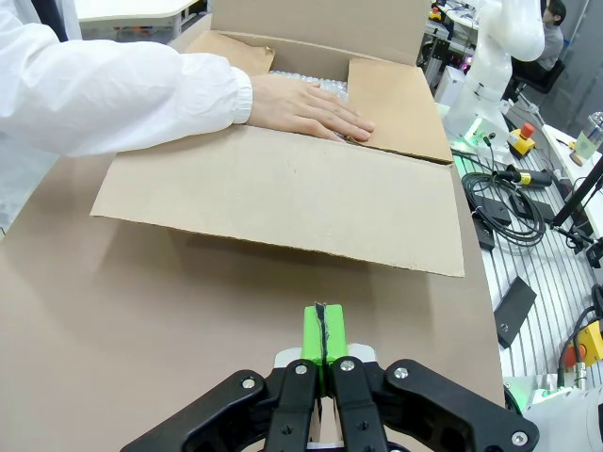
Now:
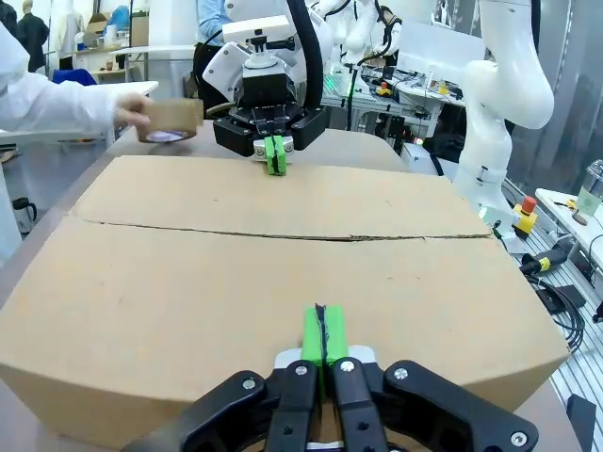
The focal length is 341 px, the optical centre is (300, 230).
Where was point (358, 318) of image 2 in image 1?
[323, 106]
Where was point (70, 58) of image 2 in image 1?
out of view
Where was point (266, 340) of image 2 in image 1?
[278, 105]
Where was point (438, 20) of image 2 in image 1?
out of view
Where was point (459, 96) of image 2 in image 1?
hidden
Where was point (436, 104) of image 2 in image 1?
hidden
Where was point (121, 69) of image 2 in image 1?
out of view
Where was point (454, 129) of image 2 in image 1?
hidden
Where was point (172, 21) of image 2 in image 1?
out of view
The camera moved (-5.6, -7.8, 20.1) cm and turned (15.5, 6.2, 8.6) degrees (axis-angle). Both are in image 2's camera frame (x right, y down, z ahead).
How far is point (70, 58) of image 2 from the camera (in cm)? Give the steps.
Match in image 1: out of view, so can't triangulate
Depth by eye ≈ 332.4 cm
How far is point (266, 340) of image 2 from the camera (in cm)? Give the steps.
Match in image 1: (278, 105)
Lens distortion: too large to triangulate
Depth by eye ≈ 15.0 cm
